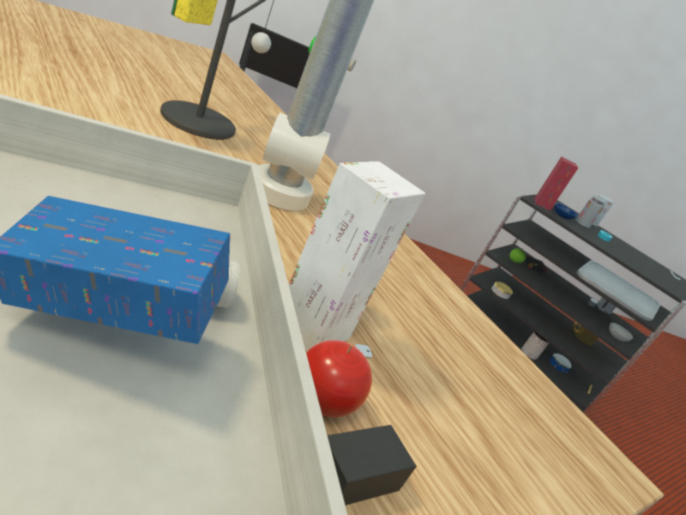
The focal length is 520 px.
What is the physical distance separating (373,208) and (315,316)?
0.146m

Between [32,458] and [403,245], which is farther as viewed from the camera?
[403,245]

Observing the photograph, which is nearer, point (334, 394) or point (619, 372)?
point (334, 394)

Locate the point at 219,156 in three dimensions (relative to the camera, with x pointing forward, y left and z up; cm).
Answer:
(75.4, 18.0, 14.7)

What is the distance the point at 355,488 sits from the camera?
43.1cm

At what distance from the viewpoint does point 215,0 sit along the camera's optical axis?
2.767 ft

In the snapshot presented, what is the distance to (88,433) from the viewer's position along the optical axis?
1.326ft

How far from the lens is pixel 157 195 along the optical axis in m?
0.740

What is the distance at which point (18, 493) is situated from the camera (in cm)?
34.9

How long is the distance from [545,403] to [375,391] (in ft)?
0.870

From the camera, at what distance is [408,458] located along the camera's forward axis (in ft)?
1.522

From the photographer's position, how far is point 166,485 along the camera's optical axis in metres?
0.394

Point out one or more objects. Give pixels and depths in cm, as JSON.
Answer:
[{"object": "box", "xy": [115, 269], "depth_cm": 41.3}, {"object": "block", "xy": [370, 463], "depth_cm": 44.3}, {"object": "ball", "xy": [261, 42], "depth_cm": 107.5}]

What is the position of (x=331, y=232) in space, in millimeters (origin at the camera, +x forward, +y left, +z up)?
(539, 12, 26)

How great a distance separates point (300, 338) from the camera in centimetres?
48.4

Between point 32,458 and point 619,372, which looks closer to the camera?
point 32,458

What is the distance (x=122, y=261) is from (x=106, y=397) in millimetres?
117

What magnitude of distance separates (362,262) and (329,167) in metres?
0.626
